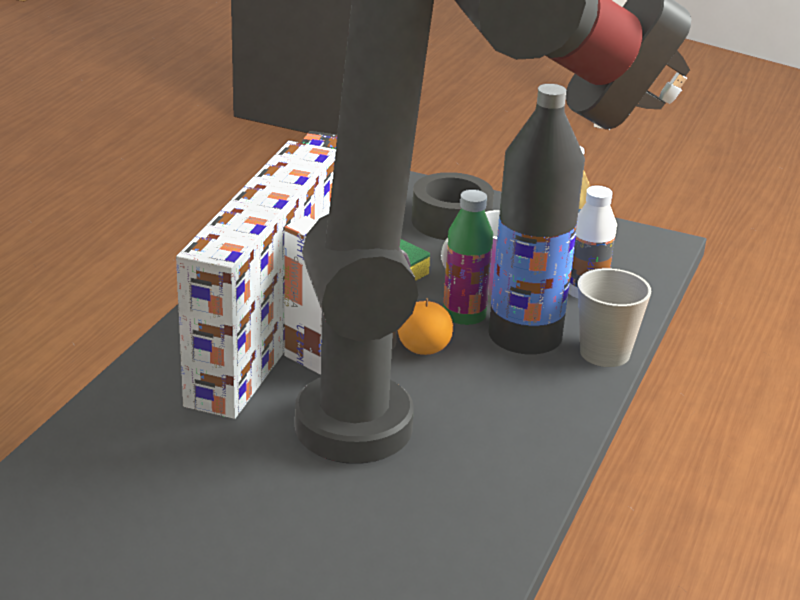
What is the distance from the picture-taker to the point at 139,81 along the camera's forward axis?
3.80 metres

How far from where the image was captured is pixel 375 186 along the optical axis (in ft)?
4.11

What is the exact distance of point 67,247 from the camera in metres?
2.98

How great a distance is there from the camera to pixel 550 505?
1346 mm

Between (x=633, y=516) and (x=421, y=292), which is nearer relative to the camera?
(x=421, y=292)

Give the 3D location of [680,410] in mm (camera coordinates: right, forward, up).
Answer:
(527, 2557, -208)

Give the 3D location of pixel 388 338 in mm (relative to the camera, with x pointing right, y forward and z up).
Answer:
(-12, 1360, -39)

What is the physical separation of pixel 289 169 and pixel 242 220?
13.3cm

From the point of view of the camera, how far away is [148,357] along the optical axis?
1.54m

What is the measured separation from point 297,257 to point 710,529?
1.10 m

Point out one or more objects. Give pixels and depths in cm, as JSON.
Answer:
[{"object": "bottle", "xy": [593, 236], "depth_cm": 164.1}, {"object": "plug", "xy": [672, 88], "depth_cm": 131.2}]

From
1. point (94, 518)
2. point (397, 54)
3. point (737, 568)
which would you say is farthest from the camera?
point (737, 568)

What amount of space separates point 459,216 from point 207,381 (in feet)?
1.17

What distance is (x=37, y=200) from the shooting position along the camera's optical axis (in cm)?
316.4

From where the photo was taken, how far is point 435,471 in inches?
54.50

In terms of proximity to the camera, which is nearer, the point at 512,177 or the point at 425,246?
the point at 512,177

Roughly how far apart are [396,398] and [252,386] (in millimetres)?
164

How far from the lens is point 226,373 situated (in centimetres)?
141.7
